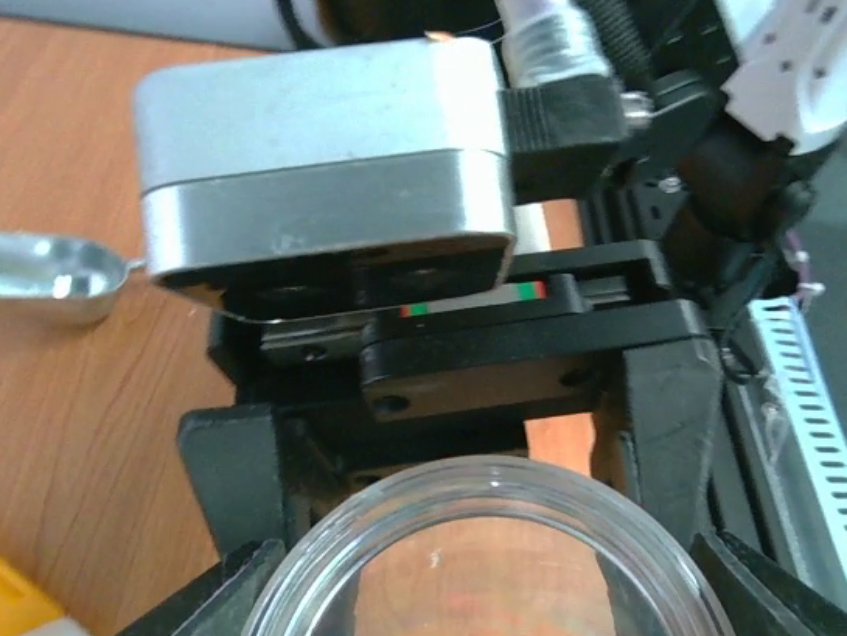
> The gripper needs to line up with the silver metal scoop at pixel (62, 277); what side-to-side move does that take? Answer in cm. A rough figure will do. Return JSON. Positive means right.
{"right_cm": -26}
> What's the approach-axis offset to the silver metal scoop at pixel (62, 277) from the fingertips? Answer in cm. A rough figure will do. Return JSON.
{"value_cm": 28}
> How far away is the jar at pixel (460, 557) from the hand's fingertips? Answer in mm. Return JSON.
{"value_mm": 6}
